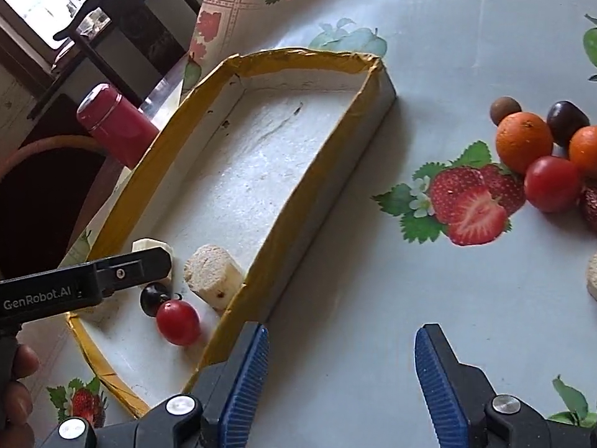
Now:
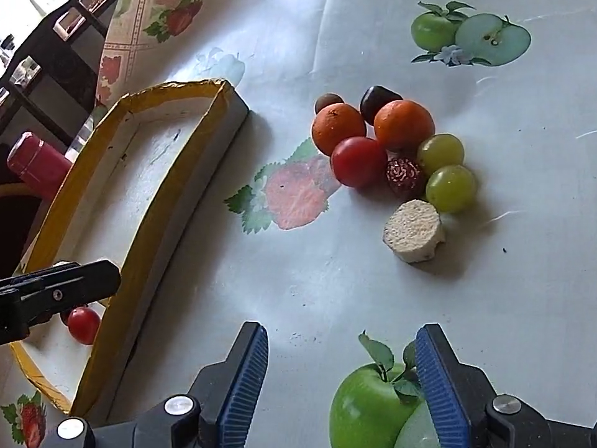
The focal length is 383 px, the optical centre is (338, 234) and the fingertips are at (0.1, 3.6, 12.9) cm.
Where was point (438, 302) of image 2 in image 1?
out of view
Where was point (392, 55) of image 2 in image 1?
[568, 68]
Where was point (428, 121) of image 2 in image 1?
out of view
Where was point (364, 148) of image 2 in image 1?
[561, 172]
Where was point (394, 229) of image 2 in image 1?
out of view
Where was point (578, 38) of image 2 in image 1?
out of view
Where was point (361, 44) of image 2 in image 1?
[531, 47]
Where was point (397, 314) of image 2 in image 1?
[592, 359]
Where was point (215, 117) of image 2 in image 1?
[368, 98]
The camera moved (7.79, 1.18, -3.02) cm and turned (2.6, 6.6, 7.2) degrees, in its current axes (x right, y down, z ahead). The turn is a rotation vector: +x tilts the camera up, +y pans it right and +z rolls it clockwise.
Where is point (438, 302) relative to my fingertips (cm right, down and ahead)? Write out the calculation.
Match in image 1: out of view, so can't triangulate
Depth ≈ 17.5 cm
Right of the camera ≈ 4.7 cm
Down from the camera ≈ 3.2 cm
From the fingertips = (right, down, depth) - fingertips = (4.7, 3.2, 17.5) - (0.1, 3.6, 12.9) = (4.6, -0.4, 4.6) cm
If I closed now, would that point be between the fingertips? no
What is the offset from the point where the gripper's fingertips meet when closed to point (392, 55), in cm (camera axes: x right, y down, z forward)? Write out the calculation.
Match in image 1: (568, 68)
Lens distortion: too large to triangulate
Depth ≈ 26.8 cm
Right of the camera ≈ 4.2 cm
Down from the camera ≈ -13.7 cm
From the fingertips = (right, down, depth) - fingertips = (4.2, -13.7, 26.8) - (0.1, 3.6, 12.9) = (4.1, -17.3, 13.9) cm
If I closed now, would that point be between the fingertips? no
